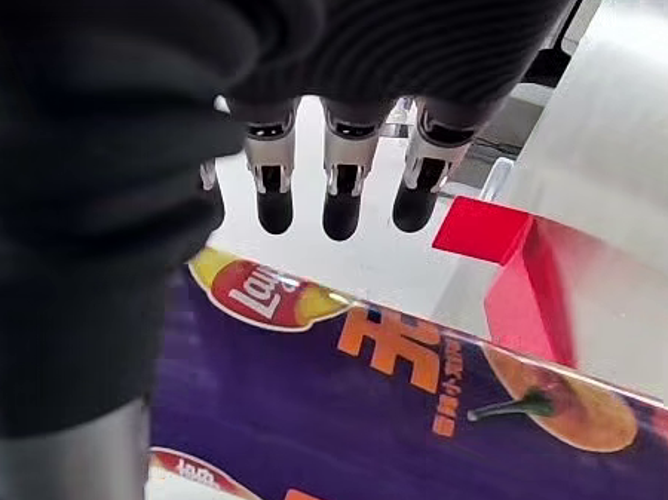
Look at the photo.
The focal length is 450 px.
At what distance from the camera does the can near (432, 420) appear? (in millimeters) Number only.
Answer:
94
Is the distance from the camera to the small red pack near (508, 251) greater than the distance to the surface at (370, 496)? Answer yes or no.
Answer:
Yes.
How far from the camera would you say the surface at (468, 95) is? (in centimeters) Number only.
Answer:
9.5
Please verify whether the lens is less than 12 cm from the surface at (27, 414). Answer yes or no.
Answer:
Yes.
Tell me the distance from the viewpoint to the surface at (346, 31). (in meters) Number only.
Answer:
0.077
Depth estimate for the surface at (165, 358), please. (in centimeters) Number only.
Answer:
9.2
